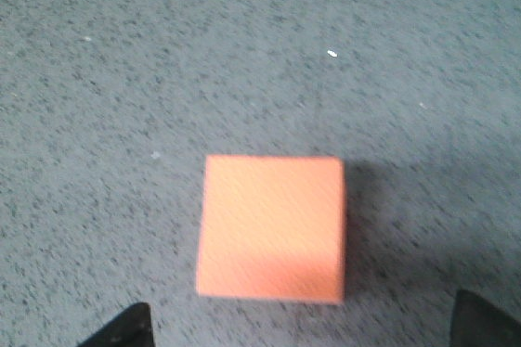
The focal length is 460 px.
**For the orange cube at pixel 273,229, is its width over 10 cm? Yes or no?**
No

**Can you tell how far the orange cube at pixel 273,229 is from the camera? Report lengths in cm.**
19.4

